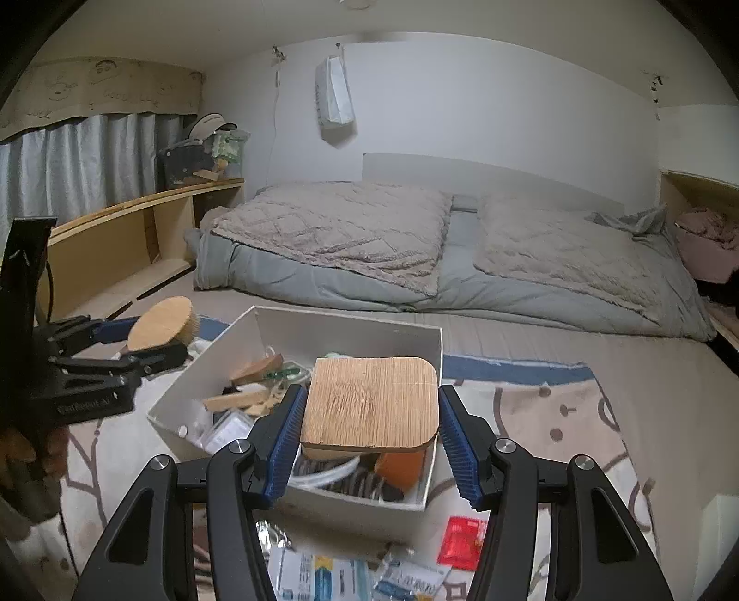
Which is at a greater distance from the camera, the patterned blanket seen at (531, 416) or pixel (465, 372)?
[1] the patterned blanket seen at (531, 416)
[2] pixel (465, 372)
2
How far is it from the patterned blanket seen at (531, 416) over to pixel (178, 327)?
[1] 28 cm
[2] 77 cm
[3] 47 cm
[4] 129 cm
3
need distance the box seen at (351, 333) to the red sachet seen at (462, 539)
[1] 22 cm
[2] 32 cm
2
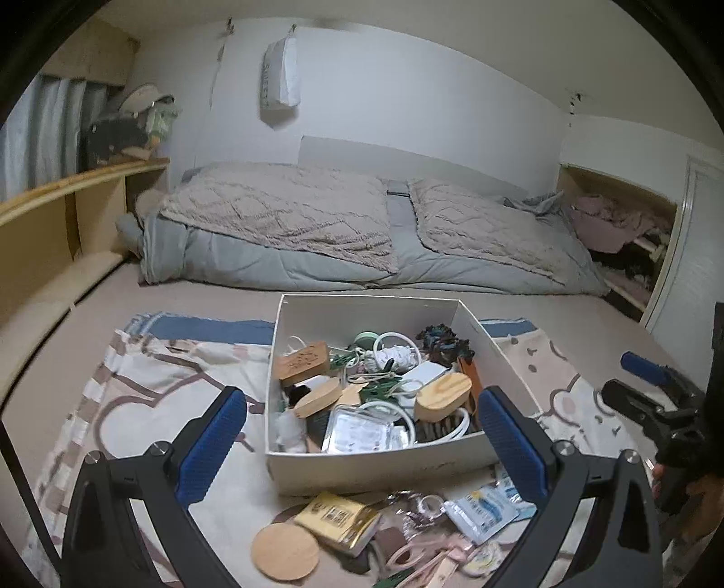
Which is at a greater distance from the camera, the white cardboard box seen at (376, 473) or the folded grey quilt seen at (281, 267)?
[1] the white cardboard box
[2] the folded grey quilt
2
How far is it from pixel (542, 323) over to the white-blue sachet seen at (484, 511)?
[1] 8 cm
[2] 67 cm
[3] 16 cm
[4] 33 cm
2
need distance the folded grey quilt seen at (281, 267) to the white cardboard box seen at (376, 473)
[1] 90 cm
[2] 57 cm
2
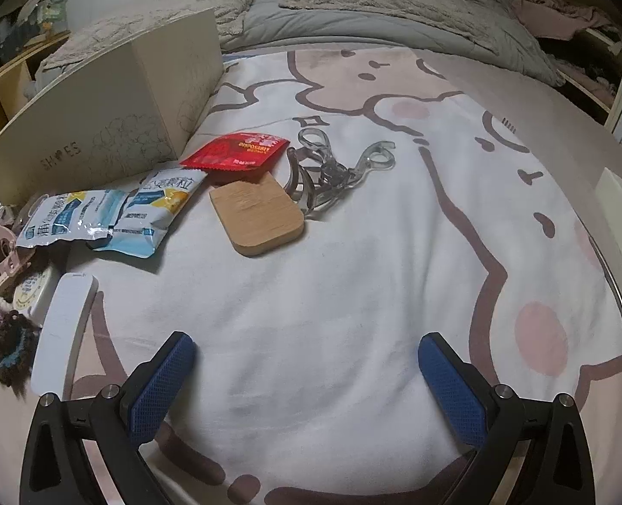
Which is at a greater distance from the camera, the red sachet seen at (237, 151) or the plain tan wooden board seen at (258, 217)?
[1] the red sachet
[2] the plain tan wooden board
1
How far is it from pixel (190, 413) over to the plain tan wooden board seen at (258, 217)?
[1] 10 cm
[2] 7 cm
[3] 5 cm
1
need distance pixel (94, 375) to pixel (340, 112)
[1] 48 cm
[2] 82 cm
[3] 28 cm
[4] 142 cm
3
